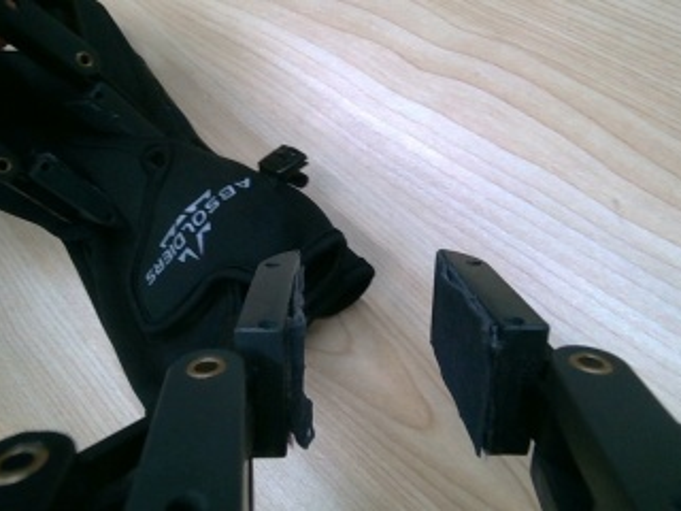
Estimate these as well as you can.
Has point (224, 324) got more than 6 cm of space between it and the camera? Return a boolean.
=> True
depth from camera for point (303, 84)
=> Roughly 20.5 cm
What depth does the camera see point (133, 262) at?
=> Roughly 15.3 cm
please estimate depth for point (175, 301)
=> Roughly 14.1 cm
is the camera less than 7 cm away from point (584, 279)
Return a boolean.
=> False
